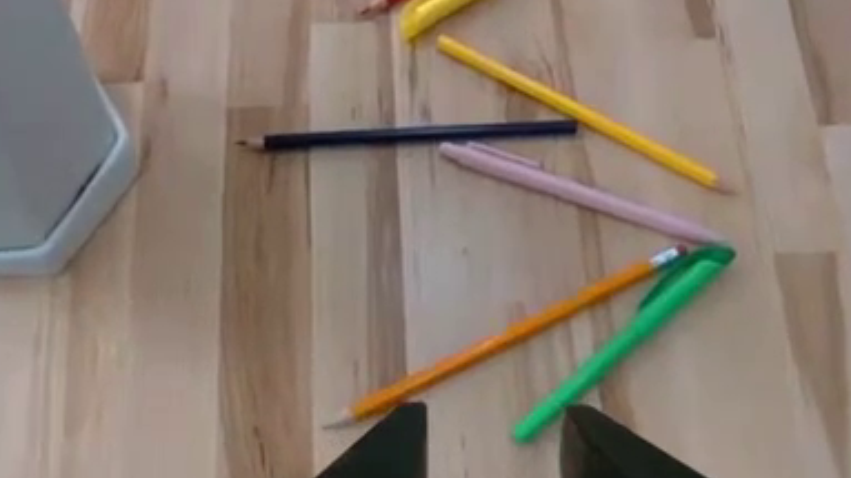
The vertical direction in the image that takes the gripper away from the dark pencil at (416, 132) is down.
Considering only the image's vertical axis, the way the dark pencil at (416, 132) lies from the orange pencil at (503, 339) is up.
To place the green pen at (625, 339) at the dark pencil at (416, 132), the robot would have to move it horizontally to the left in the image.
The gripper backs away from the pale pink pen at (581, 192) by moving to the left.
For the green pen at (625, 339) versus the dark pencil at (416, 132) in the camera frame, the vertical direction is down.
